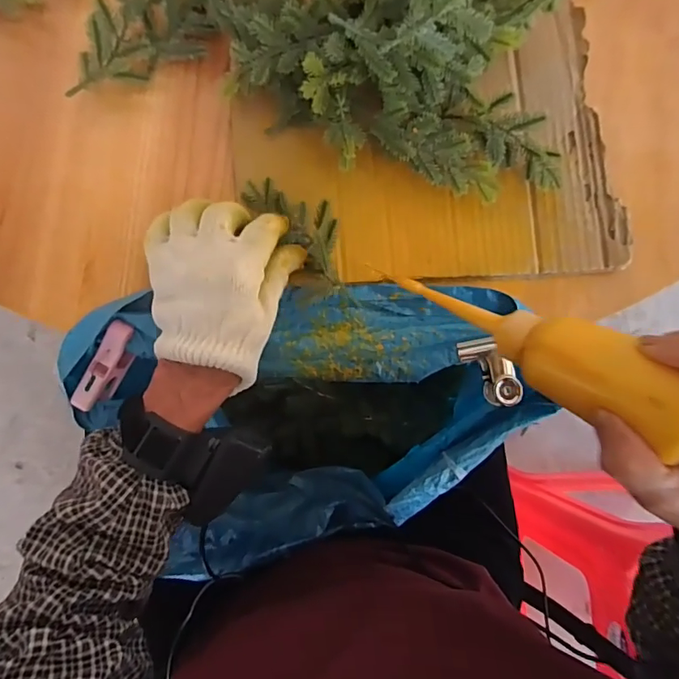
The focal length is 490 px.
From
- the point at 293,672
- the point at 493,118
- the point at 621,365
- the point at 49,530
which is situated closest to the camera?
the point at 621,365

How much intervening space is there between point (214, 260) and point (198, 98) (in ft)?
0.560

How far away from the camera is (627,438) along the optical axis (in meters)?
0.233

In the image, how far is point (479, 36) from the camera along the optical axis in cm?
31.7

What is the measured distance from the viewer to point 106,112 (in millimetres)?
387

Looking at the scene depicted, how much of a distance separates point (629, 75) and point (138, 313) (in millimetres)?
444

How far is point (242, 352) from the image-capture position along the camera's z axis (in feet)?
1.025

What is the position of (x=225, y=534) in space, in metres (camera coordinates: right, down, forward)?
(-0.114, 0.196, 0.491)

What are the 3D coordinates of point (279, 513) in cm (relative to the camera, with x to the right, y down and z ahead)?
(-6.1, 17.8, 49.9)

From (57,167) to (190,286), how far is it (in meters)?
0.181

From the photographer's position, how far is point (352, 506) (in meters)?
0.491

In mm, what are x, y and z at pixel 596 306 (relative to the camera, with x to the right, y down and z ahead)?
(201, -26, 381)

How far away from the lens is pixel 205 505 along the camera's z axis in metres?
0.333

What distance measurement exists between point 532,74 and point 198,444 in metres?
0.386

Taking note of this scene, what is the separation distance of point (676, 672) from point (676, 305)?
41.87 inches

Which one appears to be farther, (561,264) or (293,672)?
(561,264)

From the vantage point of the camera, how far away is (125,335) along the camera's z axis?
358 millimetres

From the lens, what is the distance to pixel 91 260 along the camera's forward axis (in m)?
0.372

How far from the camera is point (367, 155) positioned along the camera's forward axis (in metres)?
0.385

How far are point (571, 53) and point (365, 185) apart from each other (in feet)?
0.659

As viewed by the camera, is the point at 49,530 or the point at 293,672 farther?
the point at 49,530

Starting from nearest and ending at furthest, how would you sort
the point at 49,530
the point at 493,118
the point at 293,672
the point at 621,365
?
the point at 621,365
the point at 293,672
the point at 49,530
the point at 493,118
